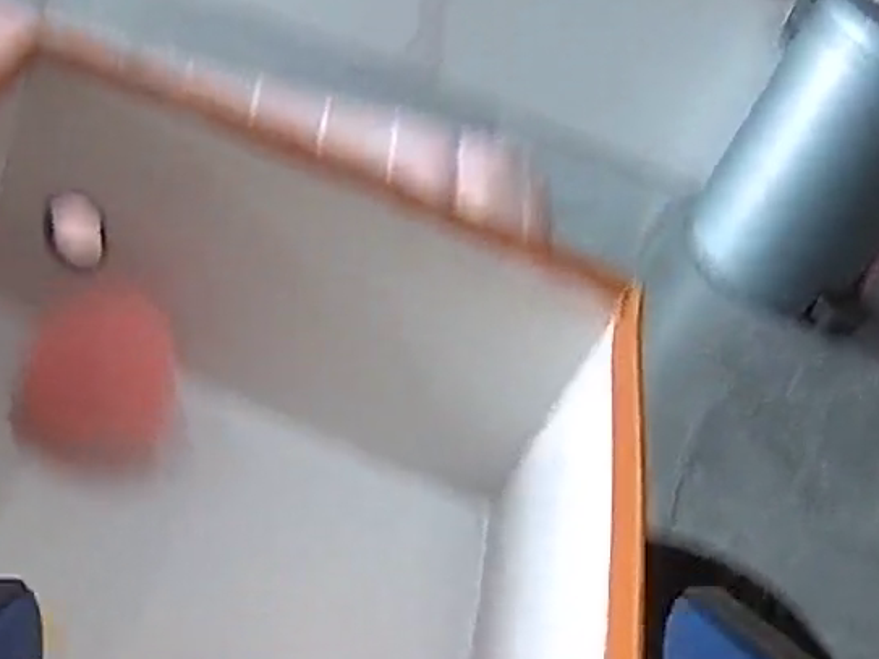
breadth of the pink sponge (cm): 5.0
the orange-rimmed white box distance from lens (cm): 40.7
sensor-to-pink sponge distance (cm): 38.8
